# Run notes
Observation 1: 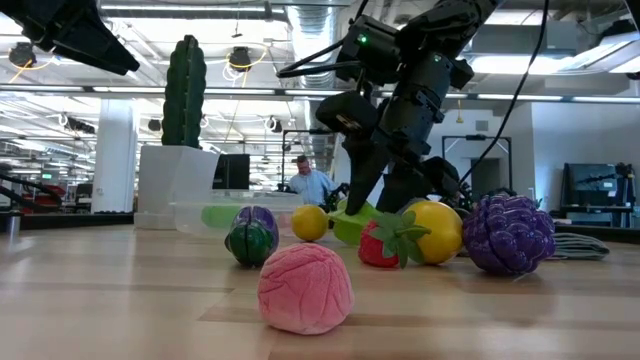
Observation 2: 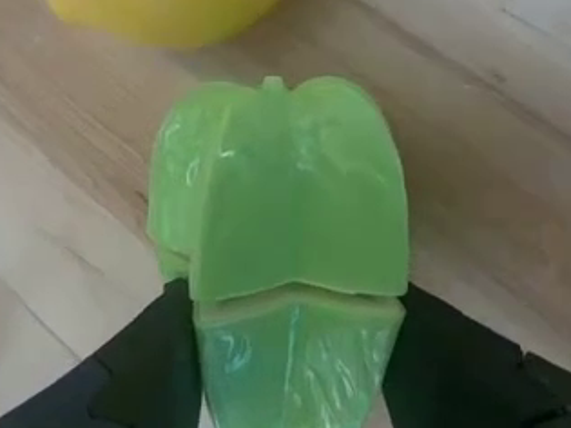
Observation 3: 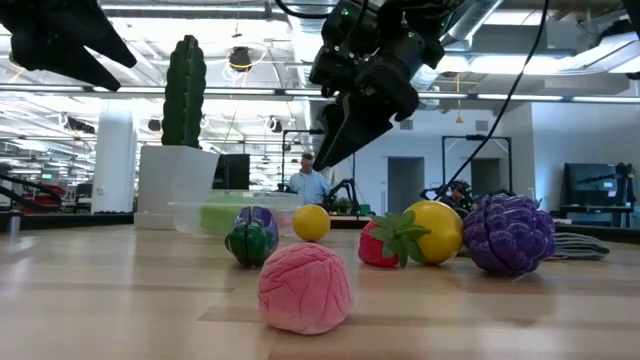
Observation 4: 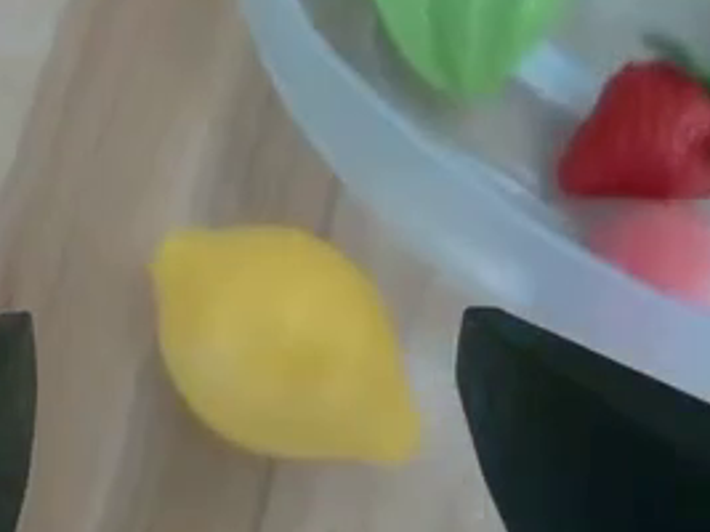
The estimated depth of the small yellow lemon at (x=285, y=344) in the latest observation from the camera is 6.5in.
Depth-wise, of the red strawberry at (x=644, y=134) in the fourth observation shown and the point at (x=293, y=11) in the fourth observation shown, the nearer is the point at (x=293, y=11) in the fourth observation shown.
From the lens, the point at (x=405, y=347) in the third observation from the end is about 3.7in away.
